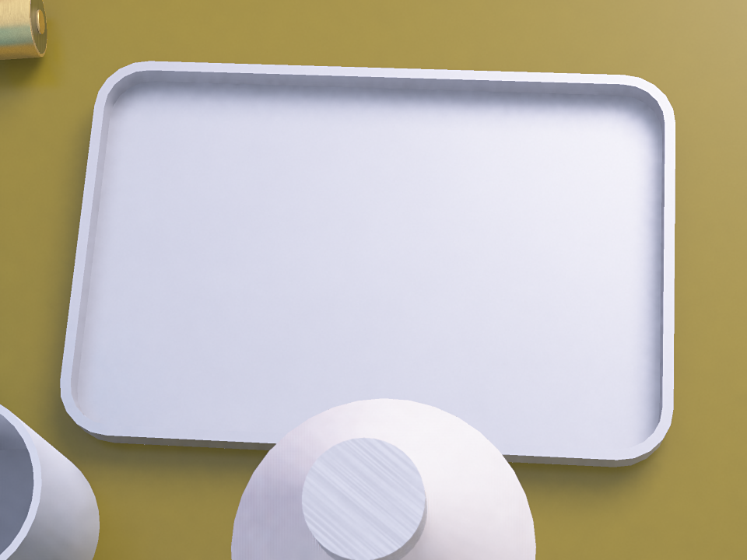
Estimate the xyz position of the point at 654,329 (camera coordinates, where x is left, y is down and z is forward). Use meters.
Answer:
(-0.124, 0.022, 0.721)

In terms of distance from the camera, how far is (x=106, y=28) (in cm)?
78.8

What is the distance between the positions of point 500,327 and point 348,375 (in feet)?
0.233

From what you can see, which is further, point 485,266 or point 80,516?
point 485,266

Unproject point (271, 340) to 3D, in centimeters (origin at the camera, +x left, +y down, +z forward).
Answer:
(4.6, 2.7, 73.1)

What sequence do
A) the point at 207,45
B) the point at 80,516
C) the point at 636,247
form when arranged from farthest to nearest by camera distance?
the point at 207,45, the point at 636,247, the point at 80,516

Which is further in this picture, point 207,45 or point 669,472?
point 207,45

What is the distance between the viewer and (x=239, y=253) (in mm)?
745

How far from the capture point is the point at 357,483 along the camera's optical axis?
1.302ft

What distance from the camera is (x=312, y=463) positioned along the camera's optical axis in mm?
441

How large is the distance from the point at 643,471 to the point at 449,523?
0.972 feet

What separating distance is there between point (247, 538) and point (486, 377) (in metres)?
0.273

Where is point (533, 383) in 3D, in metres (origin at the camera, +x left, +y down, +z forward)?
(-0.070, 0.046, 0.717)

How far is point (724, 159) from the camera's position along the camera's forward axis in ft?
2.451

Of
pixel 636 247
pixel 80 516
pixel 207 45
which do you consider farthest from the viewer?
pixel 207 45

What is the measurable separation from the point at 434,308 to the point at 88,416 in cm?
16.2

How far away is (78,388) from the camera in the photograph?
2.396ft

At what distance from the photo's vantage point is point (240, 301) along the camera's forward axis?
29.05 inches

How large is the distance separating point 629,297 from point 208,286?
0.622 feet

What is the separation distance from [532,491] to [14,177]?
282 mm

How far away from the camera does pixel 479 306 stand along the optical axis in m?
0.730

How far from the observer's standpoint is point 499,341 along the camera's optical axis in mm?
724
